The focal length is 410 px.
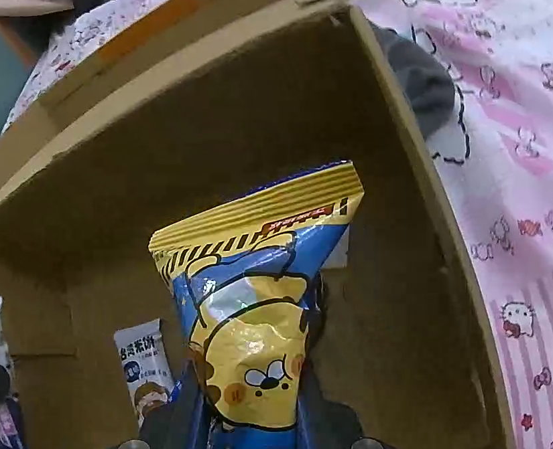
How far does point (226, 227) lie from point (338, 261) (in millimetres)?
103

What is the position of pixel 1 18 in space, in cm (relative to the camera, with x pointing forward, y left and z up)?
(66.3, 57.5, 46.7)

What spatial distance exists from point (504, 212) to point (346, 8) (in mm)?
138

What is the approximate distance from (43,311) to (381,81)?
278mm

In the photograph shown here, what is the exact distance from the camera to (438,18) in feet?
0.924

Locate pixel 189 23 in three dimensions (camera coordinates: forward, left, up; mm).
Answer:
(308, 69, 169)

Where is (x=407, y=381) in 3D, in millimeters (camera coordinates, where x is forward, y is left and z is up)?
(191, -68, -78)

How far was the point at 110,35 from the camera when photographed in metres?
0.593

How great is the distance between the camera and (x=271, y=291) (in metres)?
0.112

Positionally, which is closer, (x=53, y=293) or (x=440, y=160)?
(x=440, y=160)

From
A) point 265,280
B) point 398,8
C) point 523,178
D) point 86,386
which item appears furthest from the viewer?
point 398,8

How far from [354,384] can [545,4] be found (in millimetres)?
319

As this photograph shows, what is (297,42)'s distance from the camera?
6.12 inches

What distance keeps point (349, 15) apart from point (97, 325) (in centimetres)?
26.5

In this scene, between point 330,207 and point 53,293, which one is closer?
point 330,207

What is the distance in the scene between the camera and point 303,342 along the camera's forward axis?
0.347 ft

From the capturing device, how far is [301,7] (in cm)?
16.4

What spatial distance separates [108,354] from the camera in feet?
0.895

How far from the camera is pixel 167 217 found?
0.898 feet

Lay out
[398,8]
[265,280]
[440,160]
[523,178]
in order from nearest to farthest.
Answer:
[265,280] → [523,178] → [440,160] → [398,8]

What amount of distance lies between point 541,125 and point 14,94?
0.833 metres

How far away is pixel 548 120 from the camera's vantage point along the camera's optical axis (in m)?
0.208
